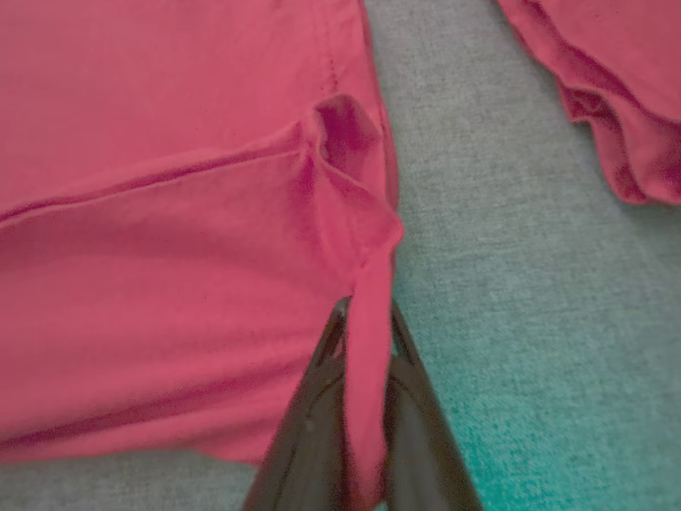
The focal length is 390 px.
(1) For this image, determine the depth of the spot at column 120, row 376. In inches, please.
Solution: 4.1 in
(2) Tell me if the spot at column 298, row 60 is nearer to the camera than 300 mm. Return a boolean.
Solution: true
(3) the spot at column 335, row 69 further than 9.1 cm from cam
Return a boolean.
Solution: true
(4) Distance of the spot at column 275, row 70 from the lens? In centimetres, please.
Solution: 13.6 cm
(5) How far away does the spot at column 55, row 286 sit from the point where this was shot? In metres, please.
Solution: 0.120 m
